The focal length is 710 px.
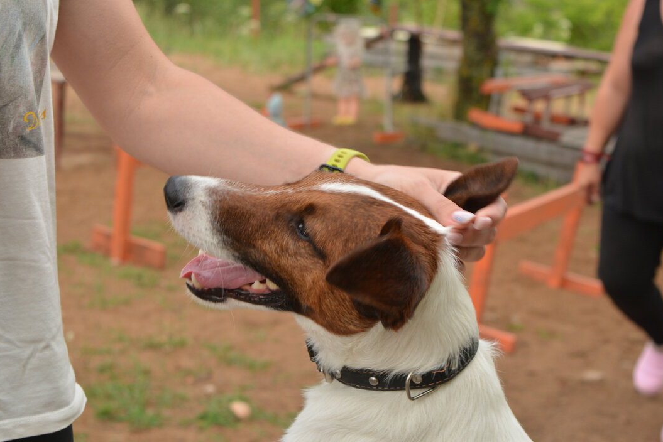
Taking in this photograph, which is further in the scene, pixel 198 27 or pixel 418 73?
pixel 198 27

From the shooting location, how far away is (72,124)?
971 cm

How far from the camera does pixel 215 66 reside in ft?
44.2

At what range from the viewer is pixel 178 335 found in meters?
4.73

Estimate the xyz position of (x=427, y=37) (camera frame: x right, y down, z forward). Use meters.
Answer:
(1.82, -3.48, 13.52)

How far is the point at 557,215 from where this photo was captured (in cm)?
479

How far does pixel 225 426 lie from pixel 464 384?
2.34 meters

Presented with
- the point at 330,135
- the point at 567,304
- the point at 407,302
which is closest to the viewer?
the point at 407,302

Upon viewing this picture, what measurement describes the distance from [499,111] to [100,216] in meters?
6.20

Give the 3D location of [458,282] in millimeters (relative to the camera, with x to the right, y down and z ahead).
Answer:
(322, 155, 1822)

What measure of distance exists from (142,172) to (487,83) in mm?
4459

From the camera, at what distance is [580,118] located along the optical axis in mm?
9696

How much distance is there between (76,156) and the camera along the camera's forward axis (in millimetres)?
8391

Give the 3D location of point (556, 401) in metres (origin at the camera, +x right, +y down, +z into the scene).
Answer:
(1.37, 1.10, 4.40)

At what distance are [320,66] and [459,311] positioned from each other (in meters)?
10.2

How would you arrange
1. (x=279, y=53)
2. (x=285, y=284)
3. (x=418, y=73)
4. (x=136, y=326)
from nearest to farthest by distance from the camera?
(x=285, y=284)
(x=136, y=326)
(x=418, y=73)
(x=279, y=53)

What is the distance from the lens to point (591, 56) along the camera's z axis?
9916 mm

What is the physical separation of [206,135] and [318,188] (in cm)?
32

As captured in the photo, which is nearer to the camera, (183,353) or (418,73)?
(183,353)

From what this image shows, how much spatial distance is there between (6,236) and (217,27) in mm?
14996

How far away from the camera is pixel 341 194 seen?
1783 millimetres

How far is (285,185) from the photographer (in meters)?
1.96

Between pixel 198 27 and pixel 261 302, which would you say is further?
pixel 198 27
